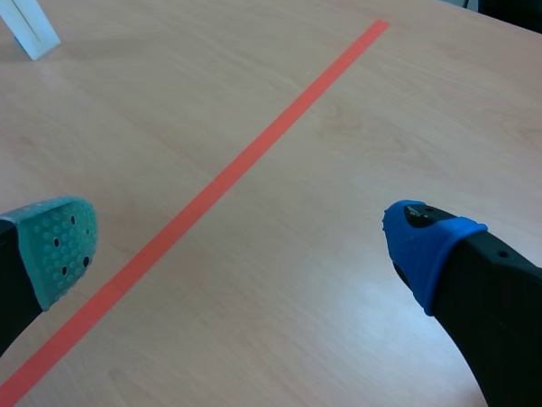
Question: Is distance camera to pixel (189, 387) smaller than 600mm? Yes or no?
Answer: Yes.

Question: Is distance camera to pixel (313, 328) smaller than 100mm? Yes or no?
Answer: No.

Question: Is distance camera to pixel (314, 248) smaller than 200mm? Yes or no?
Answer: No.

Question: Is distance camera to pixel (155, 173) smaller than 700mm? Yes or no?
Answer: Yes.

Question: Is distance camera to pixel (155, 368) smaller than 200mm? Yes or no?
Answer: No.

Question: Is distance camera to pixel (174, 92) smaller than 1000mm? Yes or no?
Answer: Yes.

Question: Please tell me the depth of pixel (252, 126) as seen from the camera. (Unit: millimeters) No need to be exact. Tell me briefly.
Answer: 400mm from the camera.

